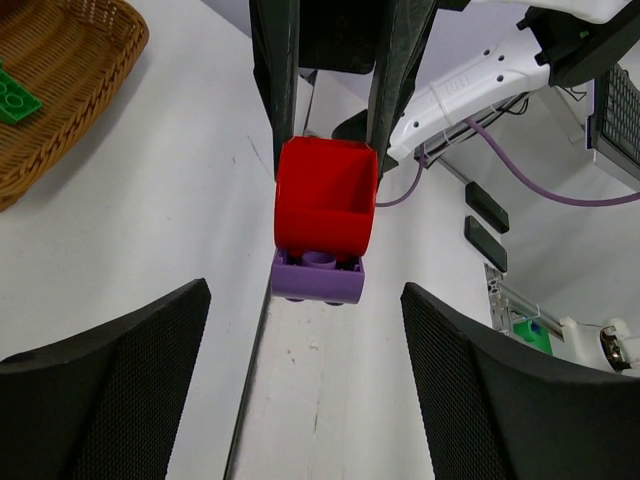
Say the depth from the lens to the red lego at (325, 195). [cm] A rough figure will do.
~13 cm
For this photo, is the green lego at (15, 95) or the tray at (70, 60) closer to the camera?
The green lego
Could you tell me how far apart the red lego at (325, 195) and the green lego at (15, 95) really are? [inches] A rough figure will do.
~15 in
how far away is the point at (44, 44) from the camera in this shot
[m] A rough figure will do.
~0.42 m
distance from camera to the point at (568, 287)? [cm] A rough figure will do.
~142 cm
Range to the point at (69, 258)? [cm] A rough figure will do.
~36 cm
